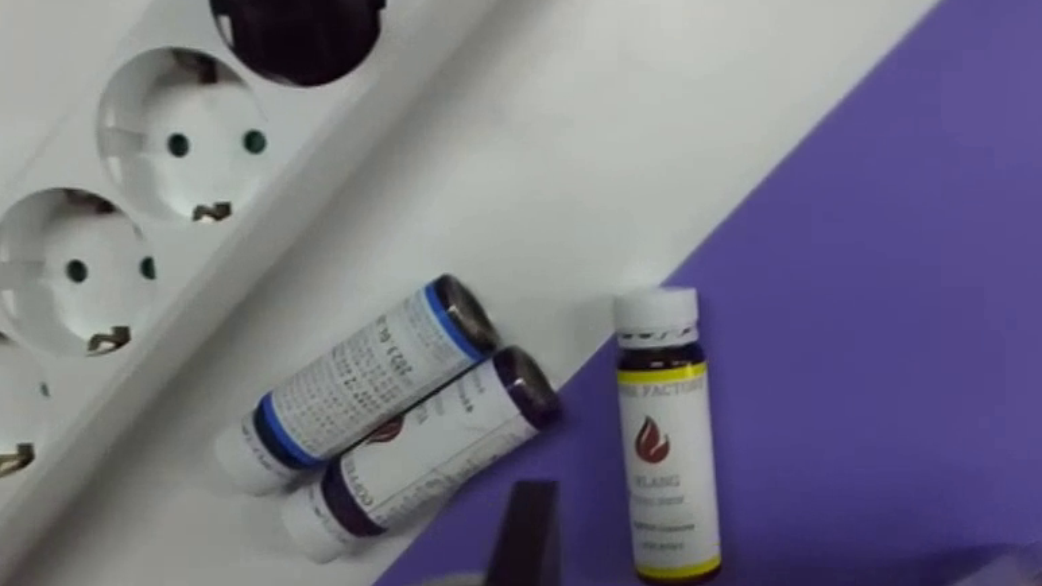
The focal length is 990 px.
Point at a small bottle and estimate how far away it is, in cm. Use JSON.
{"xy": [659, 380], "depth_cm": 24.8}
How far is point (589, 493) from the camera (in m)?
0.28
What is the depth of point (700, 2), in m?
0.26
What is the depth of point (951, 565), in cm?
28.4
